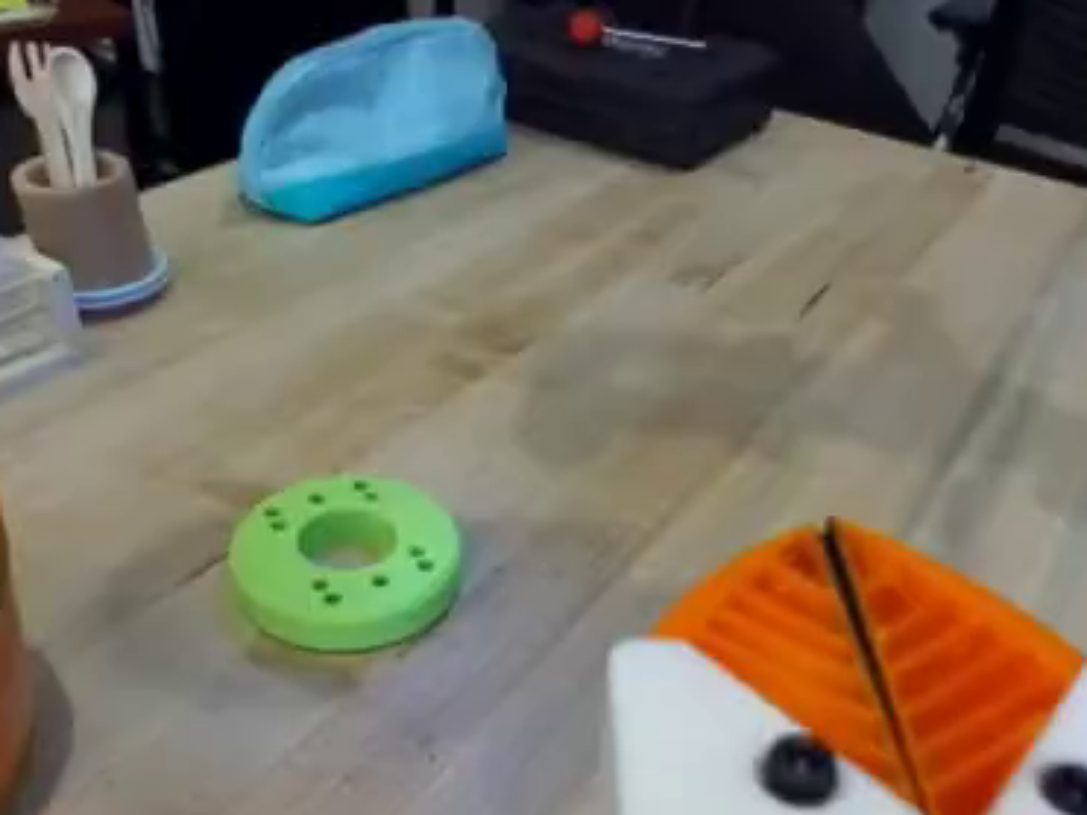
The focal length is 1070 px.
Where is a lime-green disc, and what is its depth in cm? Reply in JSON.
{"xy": [347, 543], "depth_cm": 43.0}
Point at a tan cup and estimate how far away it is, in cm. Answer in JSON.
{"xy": [86, 227], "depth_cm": 54.5}
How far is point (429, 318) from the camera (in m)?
0.60
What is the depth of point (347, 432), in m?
0.50
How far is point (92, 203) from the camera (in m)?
0.54
